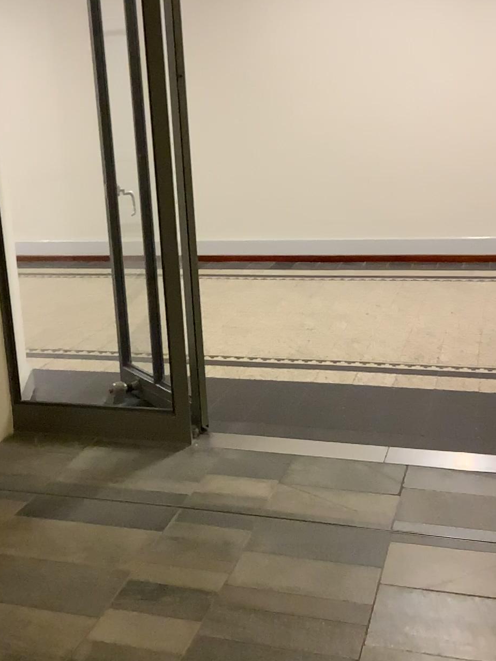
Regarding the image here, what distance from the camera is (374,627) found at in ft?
8.01

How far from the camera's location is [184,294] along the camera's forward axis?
141 inches

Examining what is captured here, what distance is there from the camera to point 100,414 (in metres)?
3.94

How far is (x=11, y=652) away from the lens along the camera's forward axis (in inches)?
94.4

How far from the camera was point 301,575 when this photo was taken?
271 centimetres

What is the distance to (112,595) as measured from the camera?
2651 mm

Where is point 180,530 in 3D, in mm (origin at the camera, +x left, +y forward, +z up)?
(233, 3001, -688)

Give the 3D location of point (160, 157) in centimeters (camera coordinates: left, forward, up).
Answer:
(35, 342, 70)

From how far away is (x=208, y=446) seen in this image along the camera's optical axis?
12.2 feet

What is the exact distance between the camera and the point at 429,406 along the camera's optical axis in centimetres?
401

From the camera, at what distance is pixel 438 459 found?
11.4 feet
